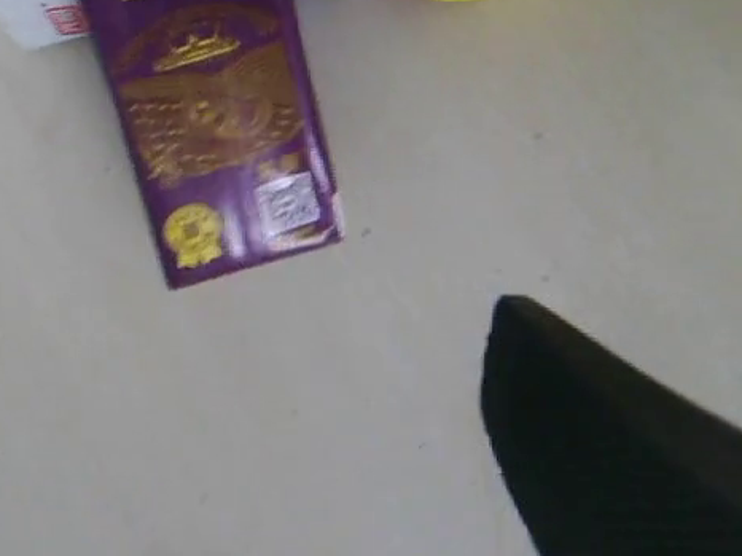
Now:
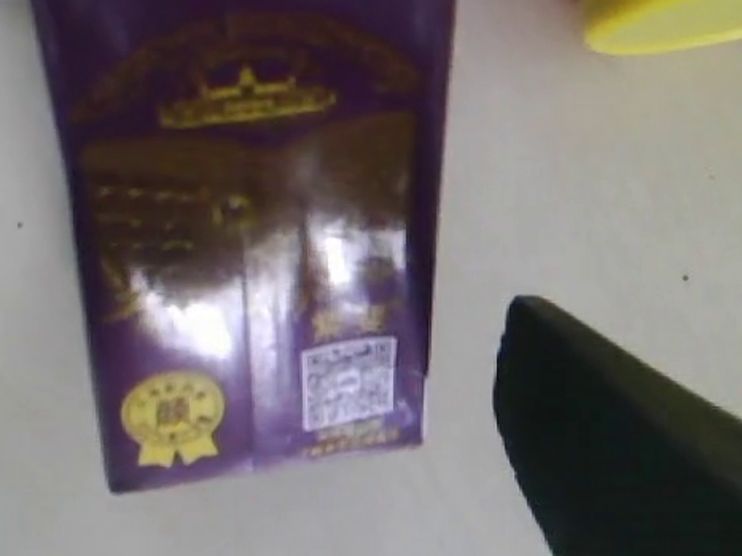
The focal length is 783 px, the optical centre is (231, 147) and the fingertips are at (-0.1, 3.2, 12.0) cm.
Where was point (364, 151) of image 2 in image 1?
[263, 66]
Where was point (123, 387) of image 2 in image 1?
[162, 218]
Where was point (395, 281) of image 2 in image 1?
[299, 137]
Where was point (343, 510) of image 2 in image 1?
[310, 293]
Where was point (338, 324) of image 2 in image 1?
[274, 167]
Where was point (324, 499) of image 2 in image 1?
[297, 287]
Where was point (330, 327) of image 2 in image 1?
[270, 170]
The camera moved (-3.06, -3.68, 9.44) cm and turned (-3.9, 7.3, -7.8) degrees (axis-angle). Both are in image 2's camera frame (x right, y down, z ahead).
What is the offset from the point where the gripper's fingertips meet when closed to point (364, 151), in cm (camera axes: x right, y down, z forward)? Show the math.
Match in image 1: (263, 66)
Lens distortion: small
Corrected for the turn = (263, 66) rotated by (3.9, -7.3, 7.8) degrees = (178, 10)
Disparity in x = 178 - 364 = -186 px
Pixels from centre = 178 - 231 = -53 px
Depth = (focal length · move right - pixels from centre · move ahead) / disparity = (783 · (-3.06) - (-53) · 9.44) / (-186) = (-2395.98 - (-500.32)) / (-186) = -1895.66 / (-186) = 10.2 cm
Right of the camera = (x - centre x) · depth / focal length = (364 - 231) · 10.2 / 783 = 1.7 cm
Down from the camera = (y - centre y) · depth / focal length = (151 - 147) · 10.2 / 783 = 0.1 cm
Offset = (right, down, depth) - fingertips = (1.7, 0.1, 10.2) - (-0.1, 3.2, 12.0) = (1.8, -3.1, -1.8) cm
Between the fingers? no
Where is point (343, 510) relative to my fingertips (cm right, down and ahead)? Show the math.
Match in image 1: (310, 293)
Lens distortion: small
Corrected for the turn = (310, 293) rotated by (3.9, -7.3, 7.8) degrees = (193, 241)
Disparity in y = 241 - 510 = -269 px
Pixels from centre = 241 - 147 = 94 px
Depth = (focal length · move down - pixels from centre · move ahead) / disparity = (783 · (-3.68) - 94 · 9.44) / (-269) = (-2881.44 - 887.36) / (-269) = -3768.8 / (-269) = 14.0 cm
Right of the camera = (x - centre x) · depth / focal length = (343 - 231) · 14.0 / 783 = 2.0 cm
Down from the camera = (y - centre y) · depth / focal length = (510 - 147) · 14.0 / 783 = 6.5 cm
Offset = (right, down, depth) - fingertips = (2.0, 6.5, 14.0) - (-0.1, 3.2, 12.0) = (2.1, 3.3, 2.0) cm
Between the fingers? no
